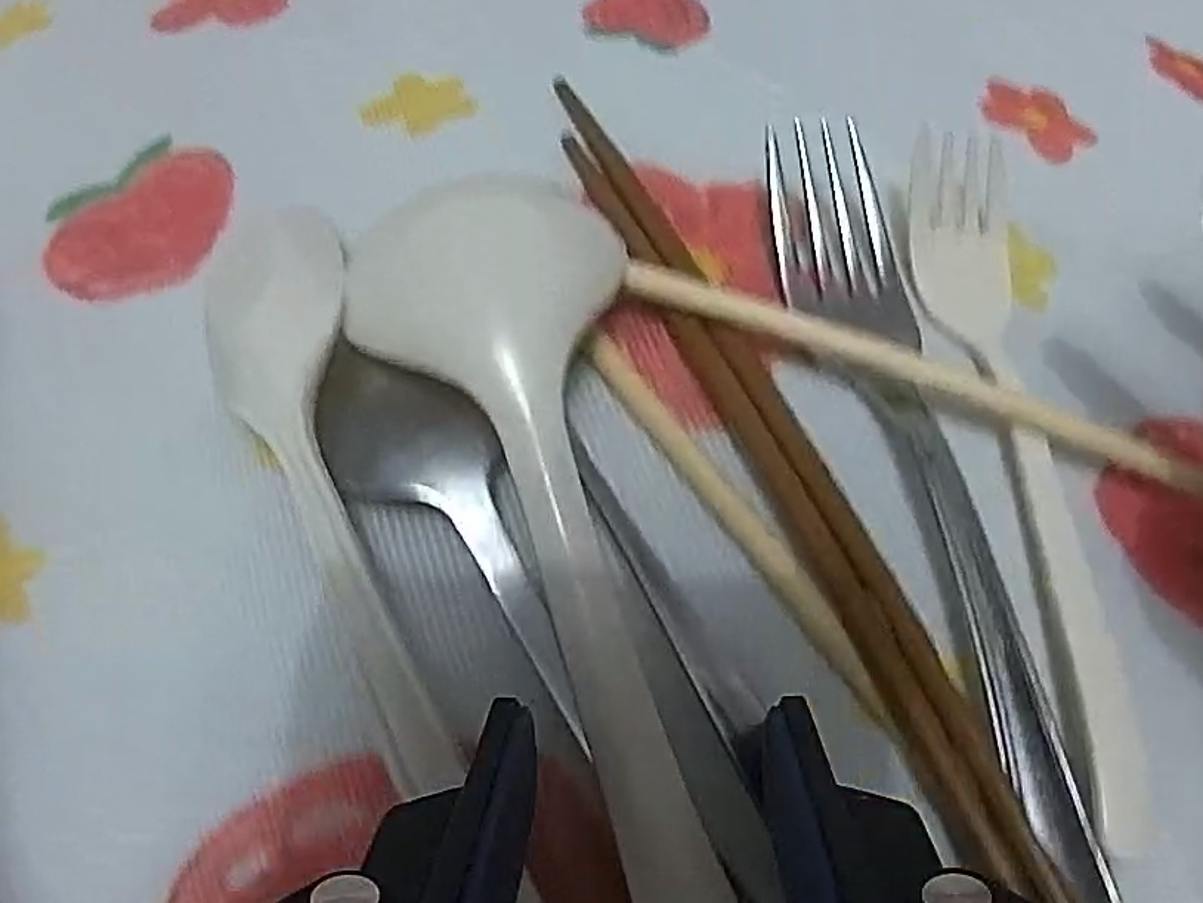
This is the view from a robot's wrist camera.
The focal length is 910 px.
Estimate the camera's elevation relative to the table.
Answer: The camera is at 136 mm.
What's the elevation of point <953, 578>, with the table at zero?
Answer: It's 0 mm up.
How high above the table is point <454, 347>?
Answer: It's 19 mm up.
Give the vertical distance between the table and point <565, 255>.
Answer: Its height is 20 mm.
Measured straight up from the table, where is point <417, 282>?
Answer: It's 21 mm up.
